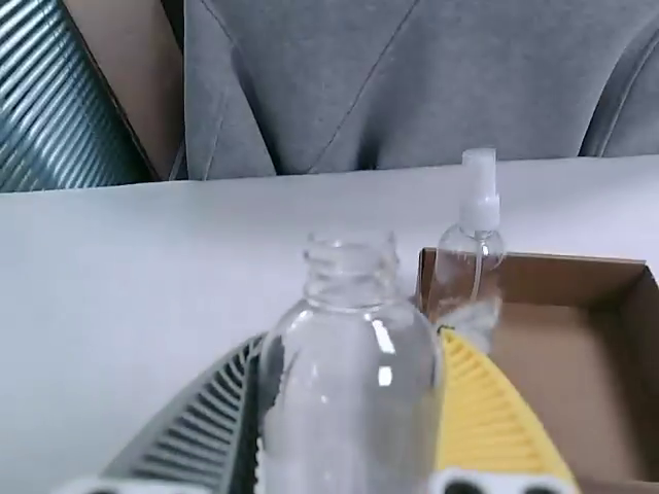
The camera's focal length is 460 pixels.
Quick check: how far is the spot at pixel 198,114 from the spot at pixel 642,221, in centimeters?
42.7
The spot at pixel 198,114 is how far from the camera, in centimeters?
46.8
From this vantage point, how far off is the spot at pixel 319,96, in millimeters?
445
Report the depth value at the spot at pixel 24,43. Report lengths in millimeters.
849
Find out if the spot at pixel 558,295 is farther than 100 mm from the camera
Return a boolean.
true
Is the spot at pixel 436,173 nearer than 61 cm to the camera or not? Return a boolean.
true
